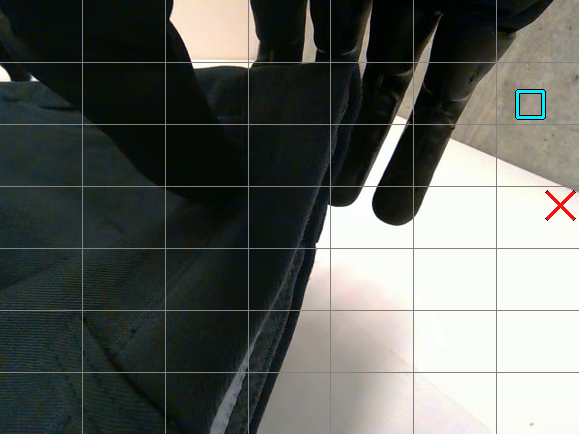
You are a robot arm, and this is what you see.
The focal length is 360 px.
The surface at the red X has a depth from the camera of 50 cm.
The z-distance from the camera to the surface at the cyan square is 58 cm.
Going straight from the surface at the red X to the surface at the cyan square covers 18 cm.
